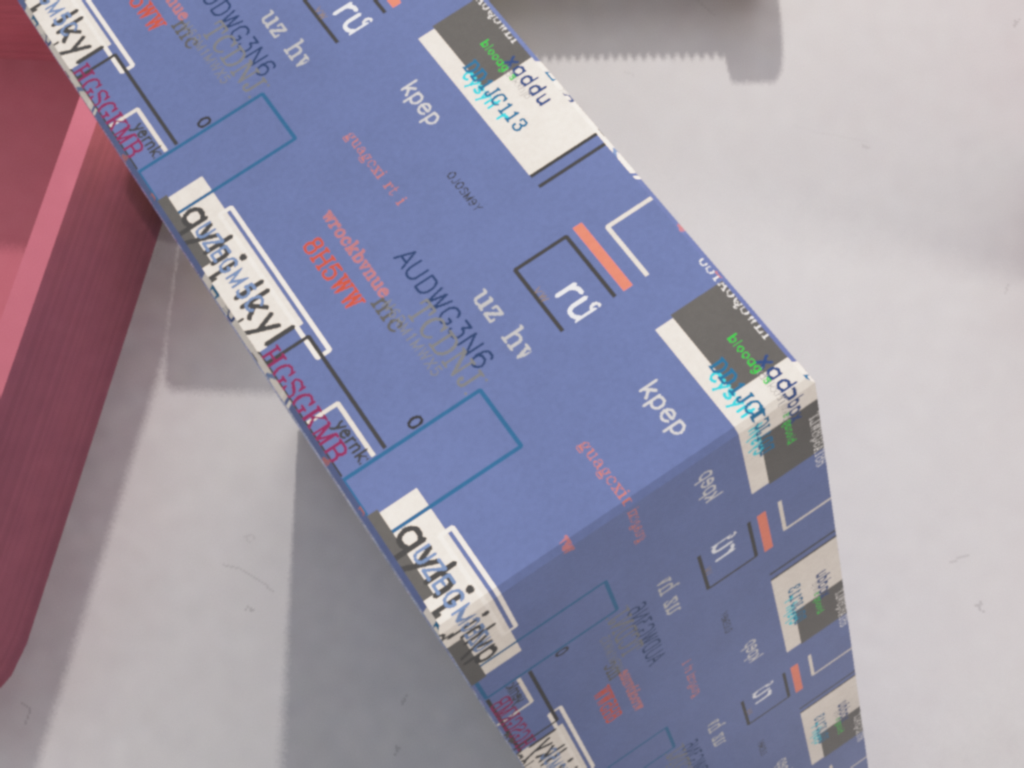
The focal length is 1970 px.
Work out which of point (846, 30) and point (431, 111) is closer to the camera.
Point (431, 111).
Find the depth of point (496, 741). (in inches) A rough figure will do.
About 18 in.
Which lies at the greater depth: point (777, 403) or point (30, 142)?
Point (30, 142).
What's the camera depth reading for point (25, 631), in inches? A rough figure will do.
About 19 in.
